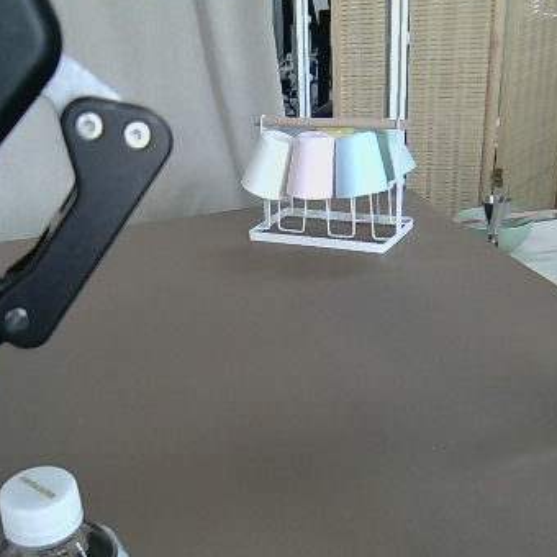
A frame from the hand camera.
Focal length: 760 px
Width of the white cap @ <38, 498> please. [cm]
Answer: Approximately 3cm.
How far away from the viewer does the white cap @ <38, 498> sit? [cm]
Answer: Approximately 29cm.
